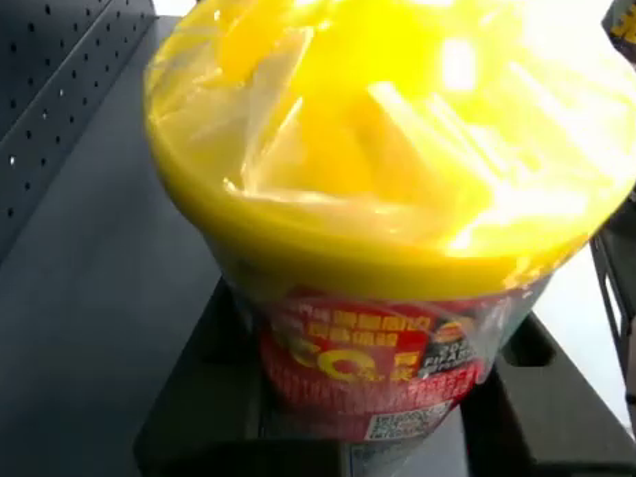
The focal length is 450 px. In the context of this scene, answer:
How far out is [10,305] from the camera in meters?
0.274

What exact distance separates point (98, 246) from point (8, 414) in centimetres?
11.2

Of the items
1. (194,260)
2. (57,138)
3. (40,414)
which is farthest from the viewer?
(57,138)

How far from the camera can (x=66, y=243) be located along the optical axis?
305mm

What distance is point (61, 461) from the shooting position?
8.56 inches

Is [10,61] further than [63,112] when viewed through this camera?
No

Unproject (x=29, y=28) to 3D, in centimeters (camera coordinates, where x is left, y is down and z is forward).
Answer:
(20.2, -14.7, 31.7)

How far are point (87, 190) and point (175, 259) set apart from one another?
0.338ft

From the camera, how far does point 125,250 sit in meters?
0.299

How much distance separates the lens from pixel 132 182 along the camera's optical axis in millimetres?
342

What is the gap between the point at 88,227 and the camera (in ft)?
1.029

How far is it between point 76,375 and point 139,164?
6.80 inches

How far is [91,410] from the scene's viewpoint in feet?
0.765

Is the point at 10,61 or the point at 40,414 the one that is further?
the point at 10,61

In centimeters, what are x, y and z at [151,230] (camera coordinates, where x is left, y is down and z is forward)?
(11.4, -0.5, 31.0)

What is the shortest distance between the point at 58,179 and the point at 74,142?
41 millimetres

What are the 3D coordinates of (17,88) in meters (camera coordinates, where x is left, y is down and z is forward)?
(0.206, -0.103, 0.310)

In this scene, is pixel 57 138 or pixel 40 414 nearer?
pixel 40 414

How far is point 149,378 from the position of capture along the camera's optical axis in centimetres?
24.4

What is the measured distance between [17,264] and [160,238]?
0.092 metres

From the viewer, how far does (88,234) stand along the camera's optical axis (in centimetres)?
31.0

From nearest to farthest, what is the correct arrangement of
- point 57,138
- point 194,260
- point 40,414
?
point 40,414, point 194,260, point 57,138

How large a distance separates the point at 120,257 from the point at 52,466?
0.415 ft
